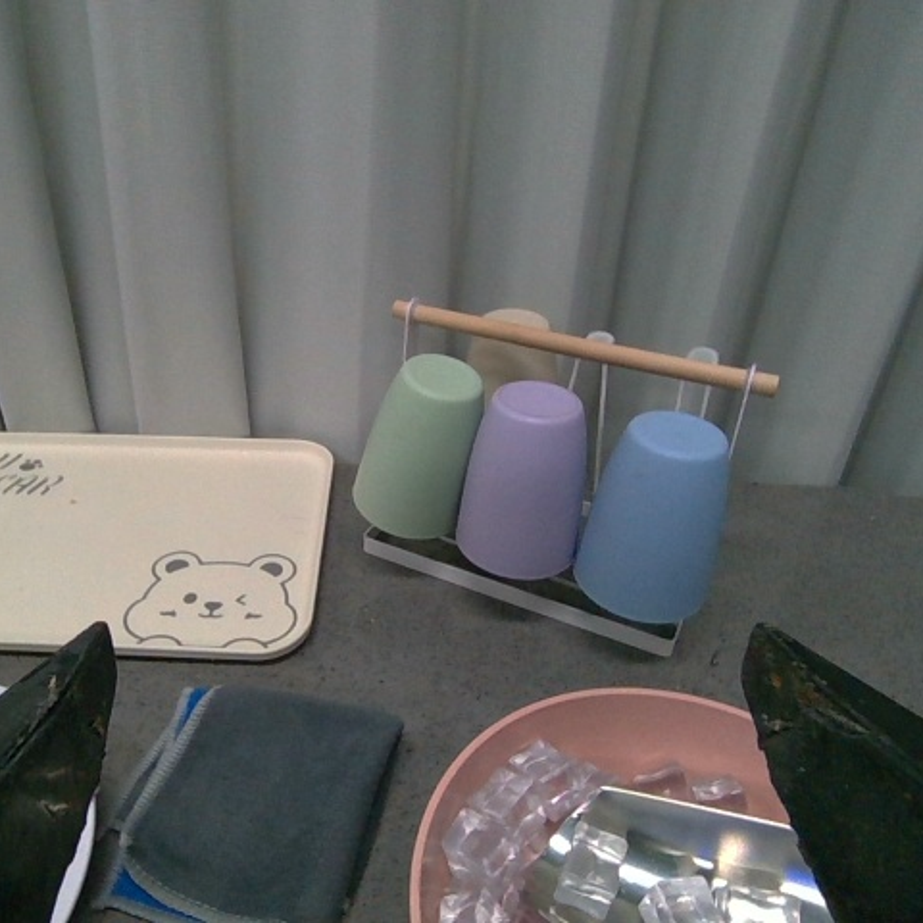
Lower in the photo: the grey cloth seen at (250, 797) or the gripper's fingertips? the grey cloth seen at (250, 797)
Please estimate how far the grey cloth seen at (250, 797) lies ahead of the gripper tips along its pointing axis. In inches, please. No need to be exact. 7
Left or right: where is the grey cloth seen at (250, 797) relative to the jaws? left
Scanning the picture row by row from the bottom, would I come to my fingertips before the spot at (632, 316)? yes
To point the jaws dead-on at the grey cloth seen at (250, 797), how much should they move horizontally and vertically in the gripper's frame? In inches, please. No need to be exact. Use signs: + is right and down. [-2, 10]
